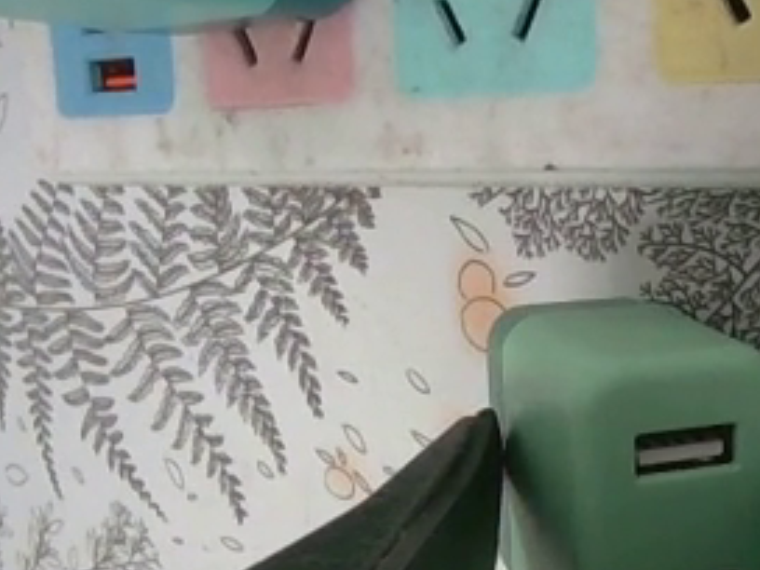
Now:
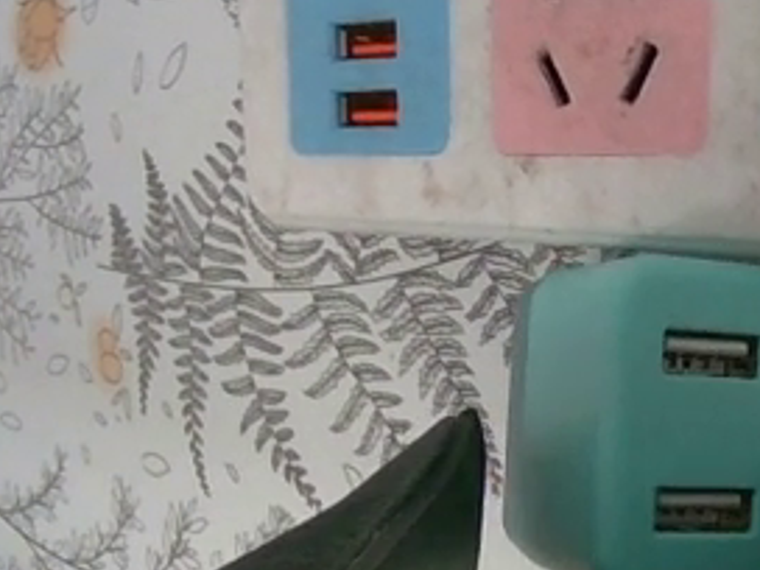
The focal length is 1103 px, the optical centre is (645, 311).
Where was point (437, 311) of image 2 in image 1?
[222, 316]
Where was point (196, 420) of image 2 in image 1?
[46, 431]
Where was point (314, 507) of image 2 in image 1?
[145, 499]
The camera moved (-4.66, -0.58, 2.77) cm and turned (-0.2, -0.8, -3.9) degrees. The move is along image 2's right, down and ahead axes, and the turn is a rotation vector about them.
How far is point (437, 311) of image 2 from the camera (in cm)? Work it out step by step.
Same point in image 1: (222, 316)
Lens distortion: small
With the camera's turn undone = (222, 316) rotated by (0.2, 0.8, 3.9) degrees = (240, 284)
Disparity in x = 240 - 437 = -197 px
Pixels from centre = 240 - 645 = -405 px
Depth = (focal length · move right - pixels from centre · move ahead) / disparity = (1103 · (-4.66) - (-405) · 2.77) / (-197) = (-5139.98 - (-1121.85)) / (-197) = -4018.13 / (-197) = 20.4 cm
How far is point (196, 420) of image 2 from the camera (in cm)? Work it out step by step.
Same point in image 1: (46, 431)
Lens distortion: small
With the camera's turn undone = (46, 431) rotated by (0.2, 0.8, 3.9) degrees = (59, 386)
Disparity in x = 59 - 196 = -137 px
Pixels from centre = 59 - 645 = -586 px
Depth = (focal length · move right - pixels from centre · move ahead) / disparity = (1103 · (-4.66) - (-586) · 2.77) / (-137) = (-5139.98 - (-1623.22)) / (-137) = -3516.76 / (-137) = 25.7 cm
